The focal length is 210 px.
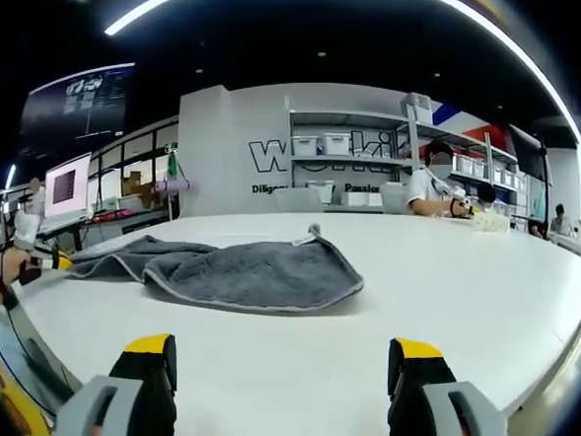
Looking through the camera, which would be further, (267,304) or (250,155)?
(250,155)

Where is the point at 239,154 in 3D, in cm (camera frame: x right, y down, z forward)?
(-84.3, -107.8, 328.7)

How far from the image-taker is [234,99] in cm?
314.1

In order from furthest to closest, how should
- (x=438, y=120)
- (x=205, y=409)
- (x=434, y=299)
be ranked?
(x=438, y=120) > (x=434, y=299) > (x=205, y=409)

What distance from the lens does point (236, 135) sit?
324.0 cm

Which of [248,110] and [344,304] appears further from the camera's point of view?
[248,110]

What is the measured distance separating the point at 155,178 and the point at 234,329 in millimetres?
4271

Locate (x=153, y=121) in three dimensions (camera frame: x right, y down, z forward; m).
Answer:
(-2.685, -2.021, 3.162)

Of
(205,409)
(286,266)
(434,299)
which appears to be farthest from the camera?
(286,266)

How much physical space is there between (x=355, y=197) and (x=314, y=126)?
1.404m

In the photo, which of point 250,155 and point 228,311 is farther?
point 250,155

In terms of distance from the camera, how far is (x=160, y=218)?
244.2 centimetres

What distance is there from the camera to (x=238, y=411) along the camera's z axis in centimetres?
8.1

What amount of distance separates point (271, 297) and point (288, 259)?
105mm

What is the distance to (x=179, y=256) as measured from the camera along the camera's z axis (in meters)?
0.314

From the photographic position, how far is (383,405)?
79 mm

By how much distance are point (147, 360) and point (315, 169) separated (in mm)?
3415

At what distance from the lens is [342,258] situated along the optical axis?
1.052 ft

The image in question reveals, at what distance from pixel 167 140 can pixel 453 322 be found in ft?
14.491

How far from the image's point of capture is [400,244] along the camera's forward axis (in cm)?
46.7

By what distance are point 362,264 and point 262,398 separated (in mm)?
285

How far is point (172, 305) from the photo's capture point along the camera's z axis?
20.8 cm

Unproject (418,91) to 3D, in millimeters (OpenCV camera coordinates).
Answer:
(2465, -2533, 2886)
